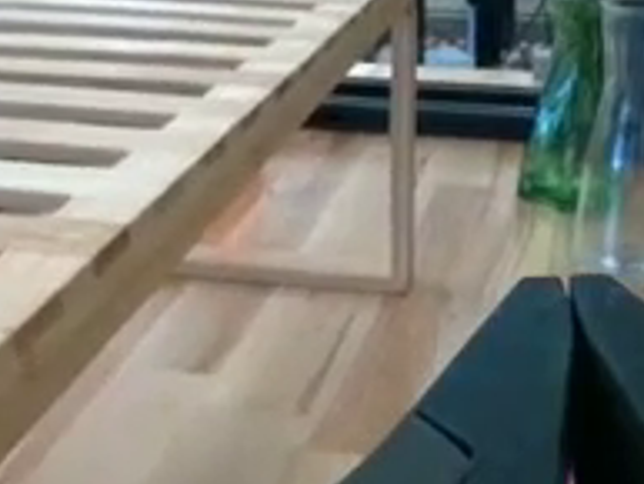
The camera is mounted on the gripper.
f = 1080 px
Less than 20 centimetres from the camera: is that where the point at (201, 58) is?
nope
Can you tell how much farther the camera is from the point at (628, 68) than from the point at (271, 465)? Tell me briefly.
9.1 centimetres, approximately.
What's farther from the viewpoint: the point at (61, 468) or the point at (498, 462)? Tell me briefly.
It would be the point at (61, 468).
